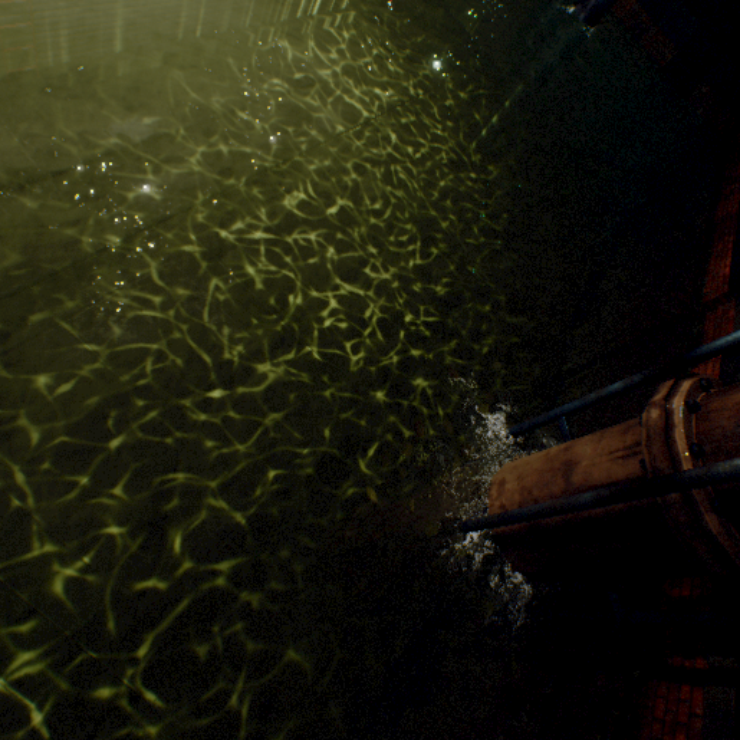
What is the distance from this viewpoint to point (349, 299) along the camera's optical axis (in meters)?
9.45

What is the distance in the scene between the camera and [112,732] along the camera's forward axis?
522 cm

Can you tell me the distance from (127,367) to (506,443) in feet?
21.5

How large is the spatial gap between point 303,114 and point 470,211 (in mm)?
5034

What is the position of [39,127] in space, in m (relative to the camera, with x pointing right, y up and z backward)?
(-4.89, 3.61, -7.09)

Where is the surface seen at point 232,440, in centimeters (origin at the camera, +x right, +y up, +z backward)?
(-212, -109, -724)

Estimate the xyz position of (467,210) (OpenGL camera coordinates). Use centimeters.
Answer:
(275, 445, -1269)

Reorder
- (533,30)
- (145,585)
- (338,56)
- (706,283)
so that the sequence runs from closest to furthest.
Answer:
1. (145,585)
2. (706,283)
3. (338,56)
4. (533,30)

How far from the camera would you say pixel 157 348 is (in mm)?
7293

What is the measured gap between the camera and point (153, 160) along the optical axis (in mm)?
8149

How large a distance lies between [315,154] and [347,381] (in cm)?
553

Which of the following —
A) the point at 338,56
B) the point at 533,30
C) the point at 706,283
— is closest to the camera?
the point at 706,283

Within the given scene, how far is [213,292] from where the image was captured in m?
7.95

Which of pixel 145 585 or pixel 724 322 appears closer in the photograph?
pixel 145 585

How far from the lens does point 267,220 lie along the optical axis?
921 cm

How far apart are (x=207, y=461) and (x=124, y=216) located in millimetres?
4178

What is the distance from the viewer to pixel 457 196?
41.8ft

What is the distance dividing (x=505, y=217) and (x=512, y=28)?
6144 mm

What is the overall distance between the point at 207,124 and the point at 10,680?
8872 millimetres

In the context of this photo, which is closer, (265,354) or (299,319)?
(265,354)

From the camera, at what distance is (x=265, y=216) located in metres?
9.20

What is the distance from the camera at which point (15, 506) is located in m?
5.67

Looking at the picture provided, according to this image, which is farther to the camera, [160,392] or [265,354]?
[265,354]
